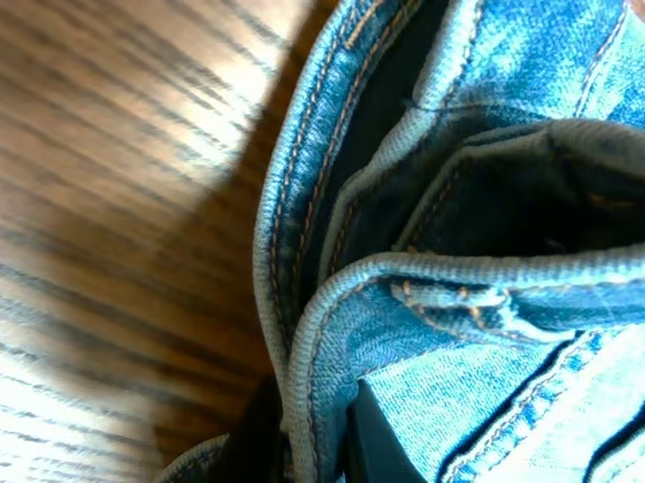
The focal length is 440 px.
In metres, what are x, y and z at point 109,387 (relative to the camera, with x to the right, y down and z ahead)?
(-0.046, 0.031, 0.092)

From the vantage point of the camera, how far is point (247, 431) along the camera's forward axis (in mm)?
67

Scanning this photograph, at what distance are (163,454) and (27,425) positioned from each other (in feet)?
0.10

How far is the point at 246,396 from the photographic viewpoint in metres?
0.10

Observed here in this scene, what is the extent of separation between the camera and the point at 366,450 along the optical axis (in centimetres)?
6.2

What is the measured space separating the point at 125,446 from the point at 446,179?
95 millimetres

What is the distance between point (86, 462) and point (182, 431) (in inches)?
0.85

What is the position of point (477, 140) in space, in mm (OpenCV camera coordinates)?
(35, -23, 98)

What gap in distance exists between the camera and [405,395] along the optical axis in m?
0.11

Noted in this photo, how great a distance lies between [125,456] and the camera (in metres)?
0.10

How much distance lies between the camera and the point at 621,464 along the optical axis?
0.17m

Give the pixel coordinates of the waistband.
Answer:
(473,290)

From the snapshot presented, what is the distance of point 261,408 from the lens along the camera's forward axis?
75 mm

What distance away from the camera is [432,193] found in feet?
0.32
